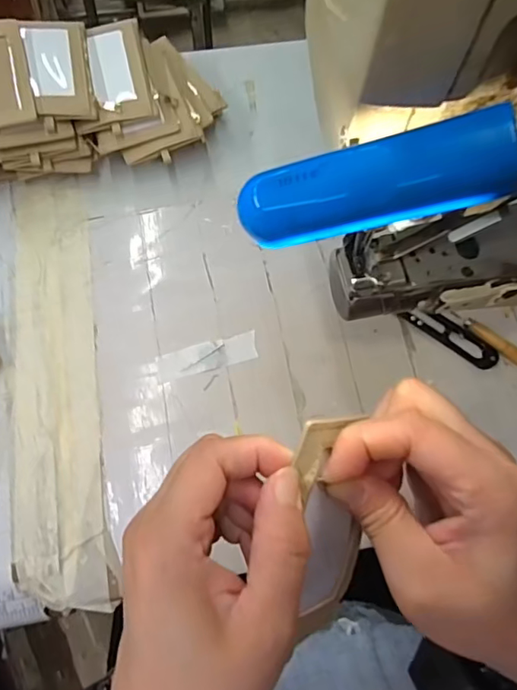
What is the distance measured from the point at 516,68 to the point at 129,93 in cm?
38.8

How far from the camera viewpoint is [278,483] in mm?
204

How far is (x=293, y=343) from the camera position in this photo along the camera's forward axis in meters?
0.443

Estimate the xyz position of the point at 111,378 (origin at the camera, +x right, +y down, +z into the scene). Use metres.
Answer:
(-0.122, 0.028, 0.423)

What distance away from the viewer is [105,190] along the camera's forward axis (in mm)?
486

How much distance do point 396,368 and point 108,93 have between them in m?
0.346

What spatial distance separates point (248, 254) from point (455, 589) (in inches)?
12.87

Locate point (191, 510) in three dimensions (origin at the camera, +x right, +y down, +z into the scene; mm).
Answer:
(-25, 61, 189)

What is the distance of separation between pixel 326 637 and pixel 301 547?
230 millimetres

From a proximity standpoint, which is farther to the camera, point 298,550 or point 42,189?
point 42,189

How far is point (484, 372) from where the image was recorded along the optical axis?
0.444 meters

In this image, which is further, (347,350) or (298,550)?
(347,350)

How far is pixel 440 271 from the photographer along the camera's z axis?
0.307 meters

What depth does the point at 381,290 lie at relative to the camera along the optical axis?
307mm

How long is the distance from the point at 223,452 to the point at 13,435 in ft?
0.880

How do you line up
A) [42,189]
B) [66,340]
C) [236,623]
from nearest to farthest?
[236,623]
[66,340]
[42,189]

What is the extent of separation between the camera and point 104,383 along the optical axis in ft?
1.386

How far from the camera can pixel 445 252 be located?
31.1cm

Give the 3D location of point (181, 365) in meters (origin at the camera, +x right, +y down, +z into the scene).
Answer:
(-0.064, 0.017, 0.426)

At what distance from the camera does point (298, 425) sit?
424 millimetres

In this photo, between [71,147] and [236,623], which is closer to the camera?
[236,623]

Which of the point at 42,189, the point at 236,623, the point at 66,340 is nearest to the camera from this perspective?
the point at 236,623

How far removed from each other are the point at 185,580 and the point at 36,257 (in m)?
0.363
